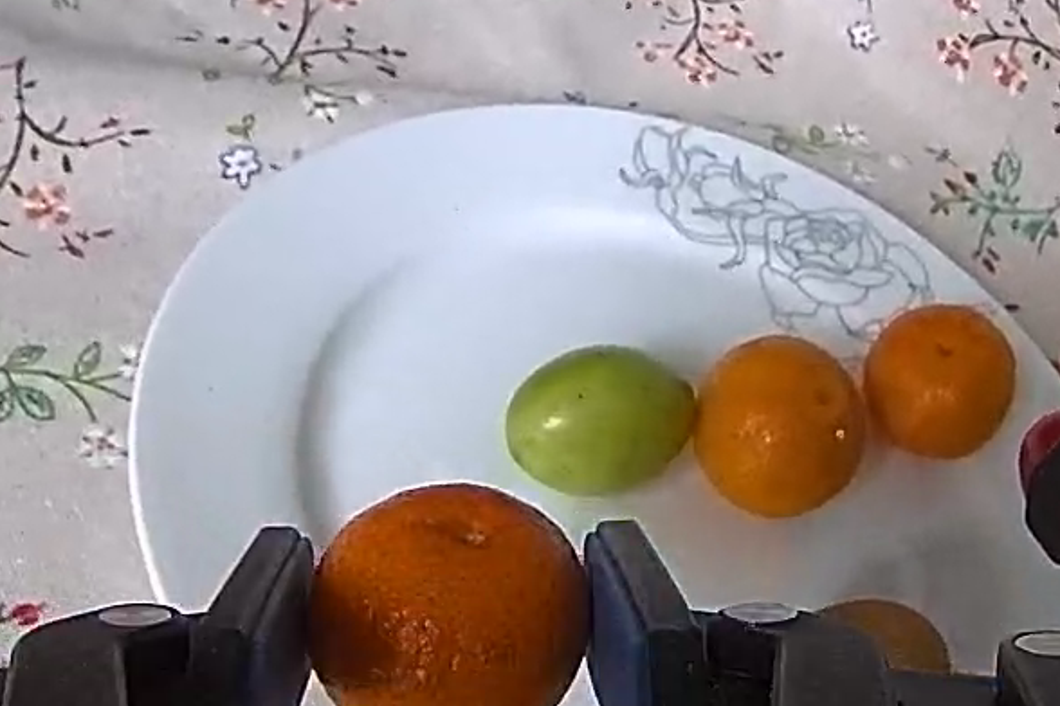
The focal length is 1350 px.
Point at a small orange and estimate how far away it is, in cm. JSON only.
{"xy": [781, 416], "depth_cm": 24.3}
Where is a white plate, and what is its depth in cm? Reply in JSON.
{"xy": [341, 343], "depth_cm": 26.4}
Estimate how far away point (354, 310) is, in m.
0.270
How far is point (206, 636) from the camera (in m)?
0.111
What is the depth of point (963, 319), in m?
0.269
